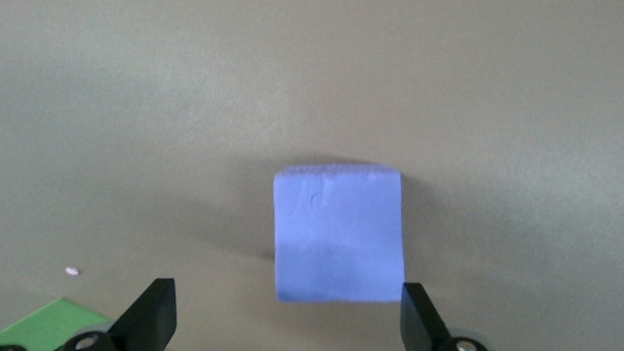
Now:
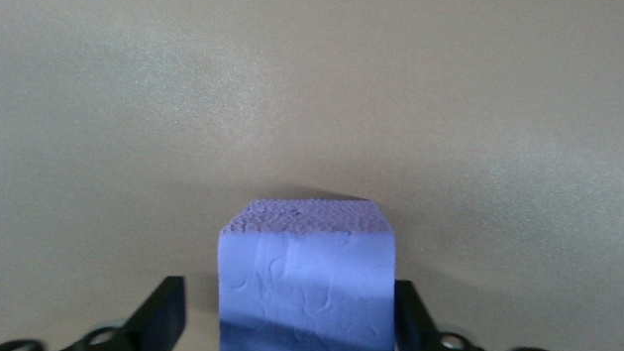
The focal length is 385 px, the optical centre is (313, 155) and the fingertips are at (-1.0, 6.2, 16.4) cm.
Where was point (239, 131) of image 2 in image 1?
[275, 113]
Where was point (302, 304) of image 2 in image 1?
[335, 226]
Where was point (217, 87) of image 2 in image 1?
[253, 78]
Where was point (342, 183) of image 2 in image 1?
[359, 151]
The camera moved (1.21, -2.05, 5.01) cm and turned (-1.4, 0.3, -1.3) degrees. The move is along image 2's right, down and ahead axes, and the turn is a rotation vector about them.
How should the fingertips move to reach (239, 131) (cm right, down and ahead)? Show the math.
Same point in image 1: (275, 113)
Lens distortion: small
Corrected for the turn = (275, 113) rotated by (1.4, -0.3, 1.3) degrees = (274, 103)
Parallax in x = 274 − 239 = 35 px
Pixels from centre = 274 − 313 = -39 px
Depth = (focal length × move right − pixels from centre × move ahead) ÷ parallax = (385 × 1.21 − (-39) × 5.01) ÷ 35 = (465.85 − (-195.39)) ÷ 35 = 661.24 ÷ 35 = 18.9 cm
Right of the camera = (x − centre x) × depth ÷ focal length = (239 − 313) × 18.9 ÷ 385 = -3.6 cm
Down from the camera = (y − centre y) × depth ÷ focal length = (131 − 155) × 18.9 ÷ 385 = -1.2 cm
Offset = (right, down, depth) − fingertips = (-3.6, -1.2, 18.9) − (-1.0, 6.2, 16.4) = (-2.6, -7.4, 2.5) cm
Between the fingers? no
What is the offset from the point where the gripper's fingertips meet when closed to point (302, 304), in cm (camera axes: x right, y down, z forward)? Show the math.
Same point in image 1: (335, 226)
Lens distortion: small
Corrected for the turn = (335, 226) rotated by (1.4, -0.3, 1.3) degrees = (331, 217)
Parallax in y = 217 − 304 = -87 px
Pixels from centre = 217 − 155 = 62 px
Depth = (focal length × move down − pixels from centre × move ahead) ÷ parallax = (385 × (-2.05) − 62 × 5.01) ÷ (-87) = (-789.25 − 310.62) ÷ (-87) = -1099.87 ÷ (-87) = 12.6 cm
Right of the camera = (x − centre x) × depth ÷ focal length = (302 − 313) × 12.6 ÷ 385 = -0.4 cm
Down from the camera = (y − centre y) × depth ÷ focal length = (304 − 155) × 12.6 ÷ 385 = 4.9 cm
Offset = (right, down, depth) − fingertips = (-0.4, 4.9, 12.6) − (-1.0, 6.2, 16.4) = (0.6, -1.3, -3.8) cm
Between the fingers? maybe
